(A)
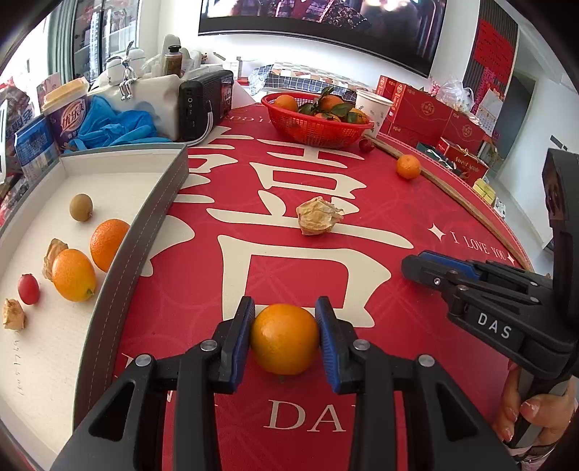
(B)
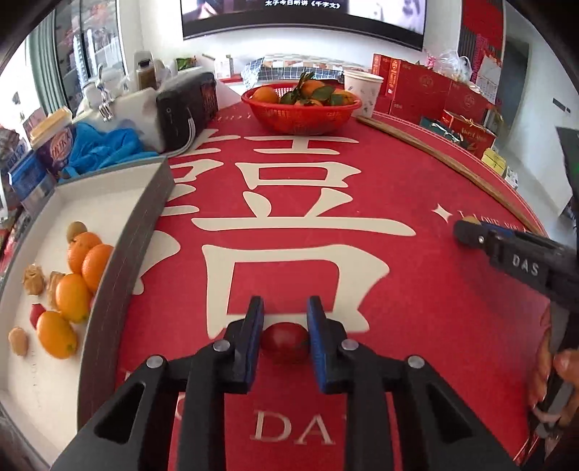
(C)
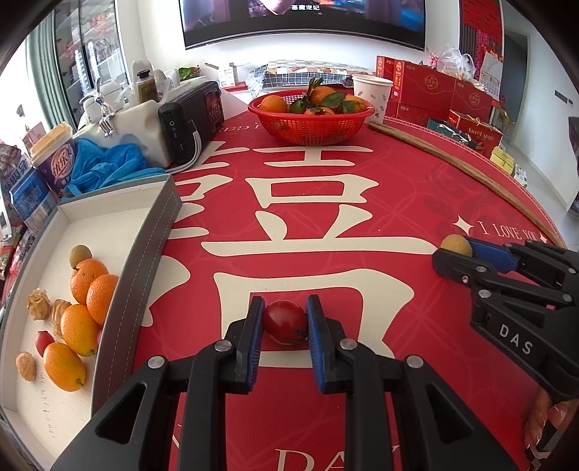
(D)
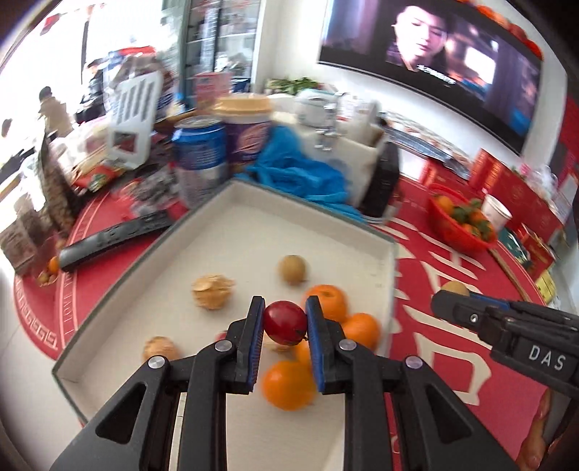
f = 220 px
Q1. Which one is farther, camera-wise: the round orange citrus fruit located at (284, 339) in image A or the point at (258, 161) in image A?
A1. the point at (258, 161) in image A

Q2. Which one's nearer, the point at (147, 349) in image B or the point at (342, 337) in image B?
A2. the point at (342, 337) in image B

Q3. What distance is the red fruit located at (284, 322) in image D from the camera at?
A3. approximately 105 mm

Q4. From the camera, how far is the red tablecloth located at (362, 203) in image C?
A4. approximately 187 mm

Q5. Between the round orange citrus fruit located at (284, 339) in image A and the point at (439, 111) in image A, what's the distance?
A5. approximately 1615 mm

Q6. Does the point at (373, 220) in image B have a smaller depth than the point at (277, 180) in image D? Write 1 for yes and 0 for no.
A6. 1

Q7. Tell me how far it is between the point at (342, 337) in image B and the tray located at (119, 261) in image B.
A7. approximately 140 mm

